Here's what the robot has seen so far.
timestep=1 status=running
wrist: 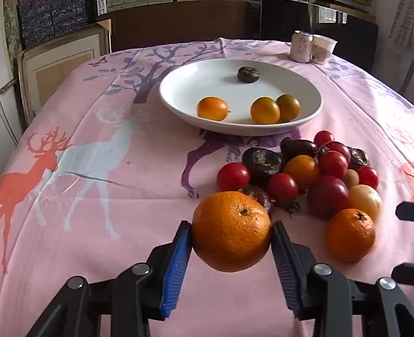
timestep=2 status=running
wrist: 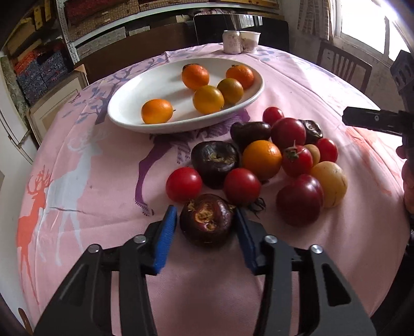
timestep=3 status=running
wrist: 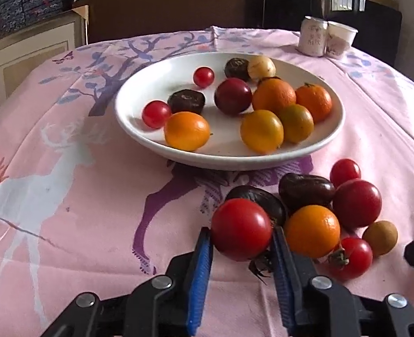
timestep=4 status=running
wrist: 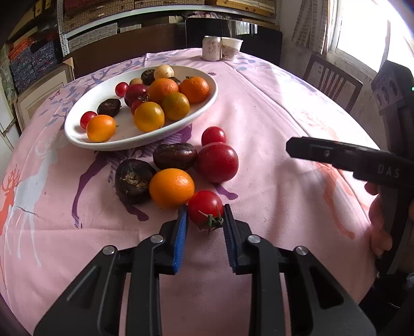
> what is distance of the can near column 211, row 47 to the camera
Around 16 inches.
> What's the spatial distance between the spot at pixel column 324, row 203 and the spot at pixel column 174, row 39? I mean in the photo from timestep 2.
Around 51 inches.
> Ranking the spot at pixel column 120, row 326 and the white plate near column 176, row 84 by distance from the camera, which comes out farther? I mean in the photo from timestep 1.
The white plate near column 176, row 84 lies farther out.
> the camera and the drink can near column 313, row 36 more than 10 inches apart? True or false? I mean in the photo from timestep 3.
True
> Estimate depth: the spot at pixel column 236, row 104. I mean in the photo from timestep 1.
13 inches from the camera.
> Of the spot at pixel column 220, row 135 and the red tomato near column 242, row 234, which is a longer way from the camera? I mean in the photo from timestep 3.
The spot at pixel column 220, row 135 is farther.
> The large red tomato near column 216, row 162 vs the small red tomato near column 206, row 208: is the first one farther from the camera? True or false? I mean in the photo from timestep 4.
True
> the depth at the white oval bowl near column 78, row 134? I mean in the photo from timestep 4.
Its depth is about 7 inches.
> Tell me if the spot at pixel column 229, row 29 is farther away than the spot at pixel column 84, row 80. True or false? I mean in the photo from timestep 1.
True
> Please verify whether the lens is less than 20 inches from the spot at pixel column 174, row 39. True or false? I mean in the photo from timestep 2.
False
